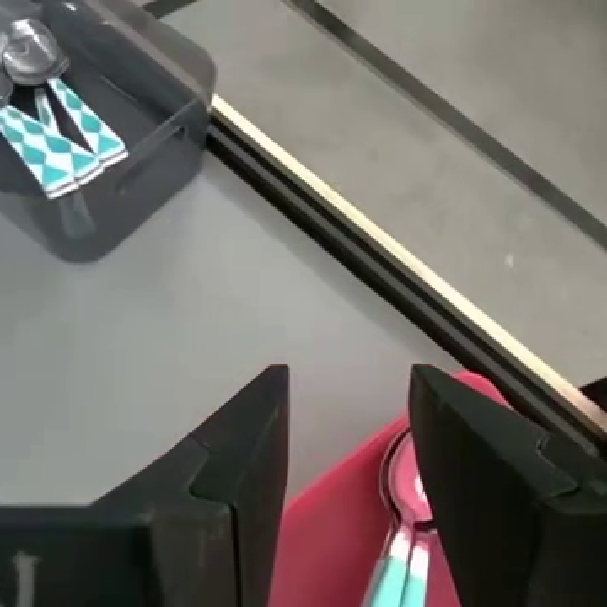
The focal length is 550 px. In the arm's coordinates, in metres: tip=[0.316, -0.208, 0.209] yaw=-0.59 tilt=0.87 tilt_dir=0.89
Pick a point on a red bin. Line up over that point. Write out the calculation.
Red bin: pixel (322, 531)
Going straight down, the gripper lands at: (287, 522)
Offset right in the picture ≈ 0.019 m
Offset up in the picture ≈ -0.005 m
Picture right, in the arm's axes = (cos(yaw), sin(yaw)) = (cos(-0.59), sin(-0.59)) = (0.831, -0.556)
Picture up, in the arm's axes = (-sin(yaw), cos(yaw)) = (0.556, 0.831)
Move = offset right × picture right + offset up × picture up = 0.019 × (0.831, -0.556) + (-0.005) × (0.556, 0.831) = (0.013, -0.015) m
Goal = tip + move = (0.316, -0.208) + (0.013, -0.015) = (0.329, -0.223) m
Distance to move = √(0.013² + (-0.015)²) = 0.01985 m
Lined up to begin with (within 0.02 m)? 0.01985 < 0.02, so yes
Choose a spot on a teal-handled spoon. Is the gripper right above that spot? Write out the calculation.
Teal-handled spoon: pixel (397, 570)
Going straight down, the gripper lands at: (287, 522)
Offset right in the picture ≈ 0.051 m
Offset up in the picture ≈ -0.025 m
Picture right, in the arm's axes = (cos(yaw), sin(yaw)) = (cos(-0.59), sin(-0.59)) = (0.831, -0.556)
Picture up, in the arm's axes = (-sin(yaw), cos(yaw)) = (0.556, 0.831)
Move = offset right × picture right + offset up × picture up = 0.051 × (0.831, -0.556) + (-0.025) × (0.556, 0.831) = (0.028, -0.049) m
Goal = tip + move = (0.316, -0.208) + (0.028, -0.049) = (0.344, -0.257) m
Distance to move = √(0.028² + (-0.049)²) = 0.056 m
Lined up (within 0.02 m)? 0.056 ≥ 0.02, so no
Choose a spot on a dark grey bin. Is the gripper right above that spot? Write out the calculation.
Dark grey bin: pixel (137, 161)
Going straight down, the gripper lands at: (287, 522)
Offset right in the picture ≈ -0.091 m
Offset up in the picture ≈ 0.169 m
Picture right, in the arm's axes = (cos(yaw), sin(yaw)) = (cos(-0.59), sin(-0.59)) = (0.831, -0.556)
Picture up, in the arm's axes = (-sin(yaw), cos(yaw)) = (0.556, 0.831)
Move = offset right × picture right + offset up × picture up = -0.091 × (0.831, -0.556) + 0.169 × (0.556, 0.831) = (0.018, 0.191) m
Goal = tip + move = (0.316, -0.208) + (0.018, 0.191) = (0.334, -0.017) m
Distance to move = √(0.018² + 0.191²) = 0.192 m
Lined up (within 0.02 m)? 0.192 ≥ 0.02, so no
